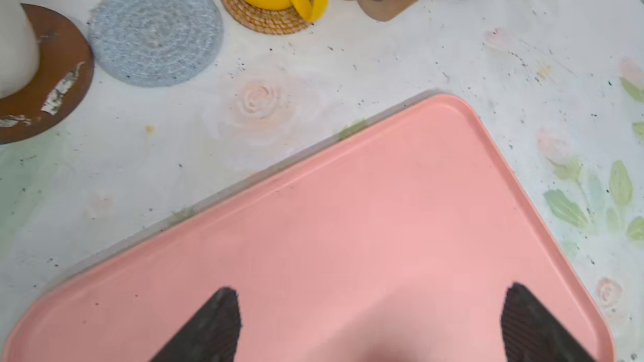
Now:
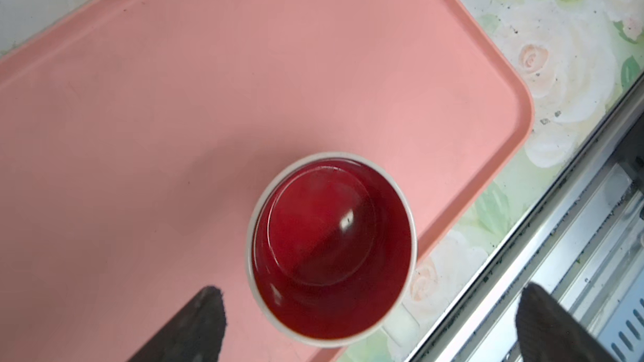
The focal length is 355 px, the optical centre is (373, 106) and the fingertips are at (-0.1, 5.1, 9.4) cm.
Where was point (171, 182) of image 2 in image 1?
out of view
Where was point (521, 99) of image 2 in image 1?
[601, 336]
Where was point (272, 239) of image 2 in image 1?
out of view
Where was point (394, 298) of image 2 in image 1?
out of view
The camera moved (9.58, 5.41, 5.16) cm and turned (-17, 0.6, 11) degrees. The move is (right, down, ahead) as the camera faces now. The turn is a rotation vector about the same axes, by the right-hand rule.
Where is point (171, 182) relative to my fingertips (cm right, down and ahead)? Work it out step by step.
Same point in image 1: out of view, so can't triangulate
Depth ≈ 23.5 cm
Right of the camera ≈ -13.3 cm
Down from the camera ≈ 4.7 cm
From the fingertips = (right, down, depth) - fingertips = (-13.3, 4.7, 23.5) - (-0.1, 5.1, 9.4) = (-13.2, -0.4, 14.1) cm
Between the fingers? no
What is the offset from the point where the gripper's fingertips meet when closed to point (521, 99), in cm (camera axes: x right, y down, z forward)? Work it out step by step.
Same point in image 1: (601, 336)
Lens distortion: small
Without the rotation = (601, 336) rotated by (17, -0.6, -11) degrees = (596, 168)
Shift in x = 596 - 521 = 75 px
Pixels from centre = 596 - 373 = 223 px
Depth = (focal length · move right - pixels from centre · move ahead) / shift = (355 · 9.58 - 223 · 5.16) / 75 = (3400.9 - 1150.68) / 75 = 2250.22 / 75 = 30.0 cm
Right of the camera = (x - centre x) · depth / focal length = (521 - 373) · 30.0 / 355 = 12.5 cm
Down from the camera = (y - centre y) · depth / focal length = (99 - 106) · 30.0 / 355 = -0.6 cm
From the fingertips = (right, down, depth) - fingertips = (12.5, -0.6, 30.0) - (-0.1, 5.1, 9.4) = (12.6, -5.7, 20.6) cm
Between the fingers? no
